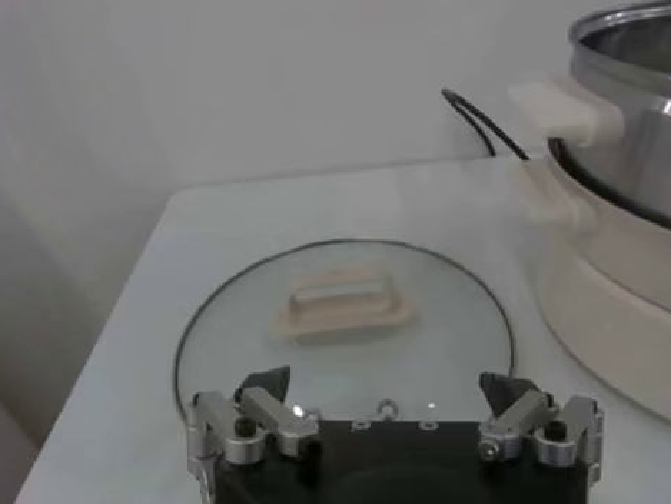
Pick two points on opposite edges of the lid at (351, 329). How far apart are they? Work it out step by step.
True size ≈ 27.4 cm
Opposite edges: (190, 327), (510, 332)
Apparent size = √((510 − 190)² + (332 − 327)²) = 320 px
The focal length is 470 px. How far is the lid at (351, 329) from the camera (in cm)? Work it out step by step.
Depth = focal length × true size / apparent size = 470 × 27.4 / 320 = 40.2 cm
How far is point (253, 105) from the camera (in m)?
0.578
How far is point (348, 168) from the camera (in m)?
0.636
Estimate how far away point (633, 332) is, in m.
0.297
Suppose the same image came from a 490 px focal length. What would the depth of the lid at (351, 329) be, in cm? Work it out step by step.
Depth = focal length × true size / apparent size = 490 × 27.4 / 320 = 42.0 cm
